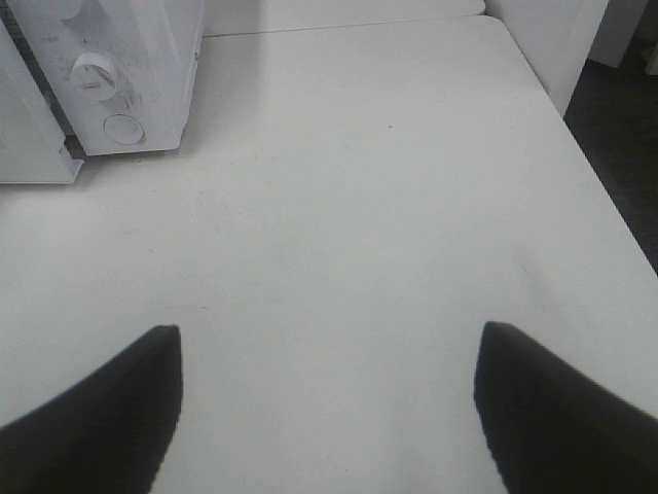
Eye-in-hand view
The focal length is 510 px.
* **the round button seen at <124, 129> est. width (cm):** 3.5
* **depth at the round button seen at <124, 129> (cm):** 49.3
